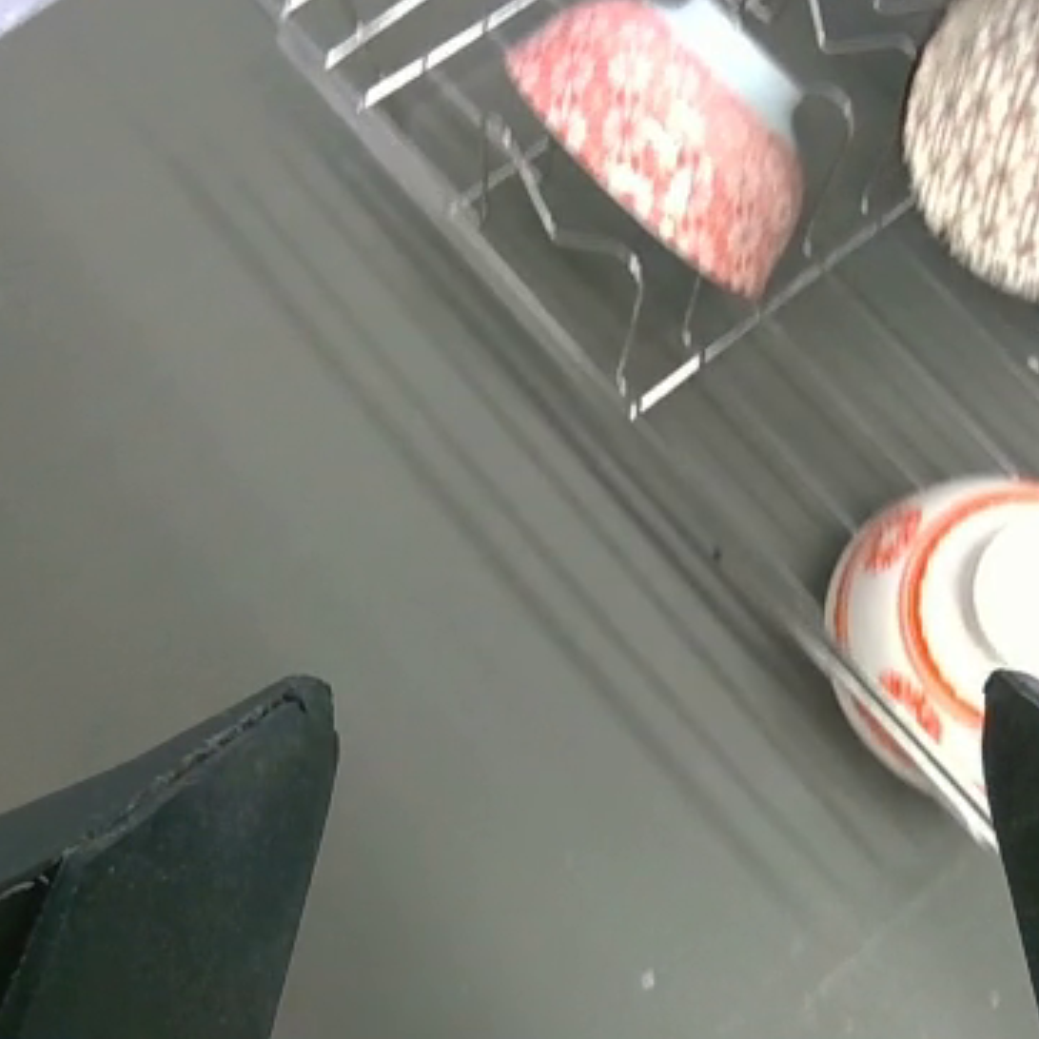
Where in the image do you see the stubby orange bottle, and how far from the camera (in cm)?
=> I'd need a view that shows the stubby orange bottle, and this one doesn't.
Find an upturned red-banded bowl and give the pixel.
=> (1003, 615)
